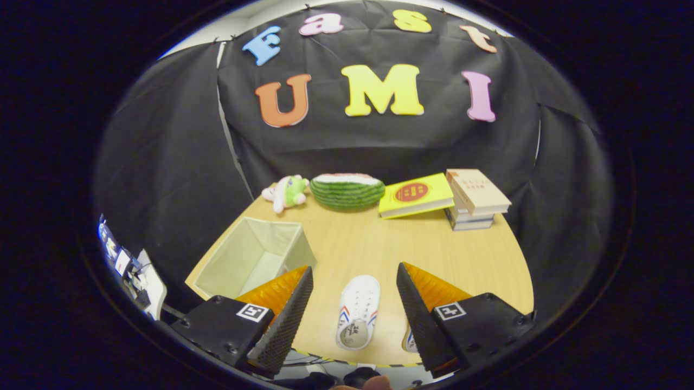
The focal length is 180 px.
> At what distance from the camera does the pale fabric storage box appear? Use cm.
46.1cm
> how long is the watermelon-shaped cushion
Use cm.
29.1cm
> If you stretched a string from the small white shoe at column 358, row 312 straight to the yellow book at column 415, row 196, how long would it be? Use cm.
46.7cm
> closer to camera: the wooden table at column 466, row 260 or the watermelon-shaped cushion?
The wooden table
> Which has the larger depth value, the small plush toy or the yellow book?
The small plush toy
